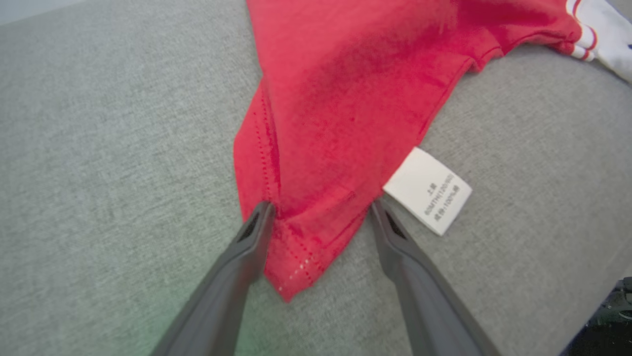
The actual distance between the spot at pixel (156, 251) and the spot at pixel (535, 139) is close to 187 mm.
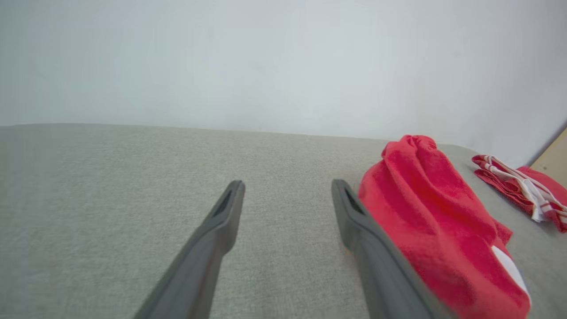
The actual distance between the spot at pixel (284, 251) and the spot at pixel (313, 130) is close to 480 mm.
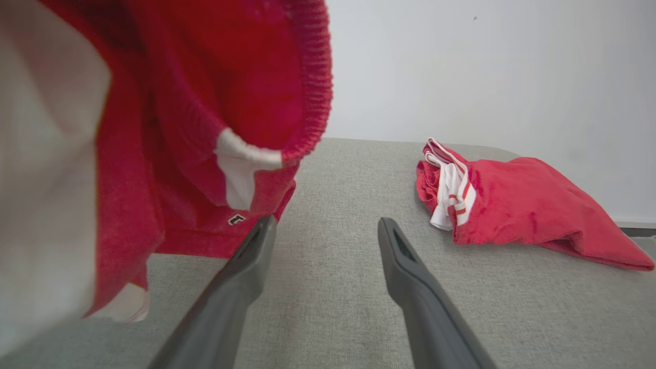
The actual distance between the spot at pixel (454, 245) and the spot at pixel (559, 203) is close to 102 mm.
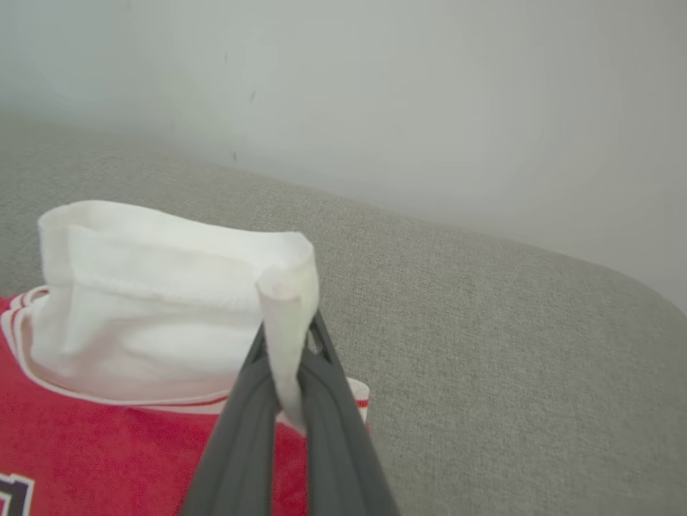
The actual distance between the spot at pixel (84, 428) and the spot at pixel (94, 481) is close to 24 mm.
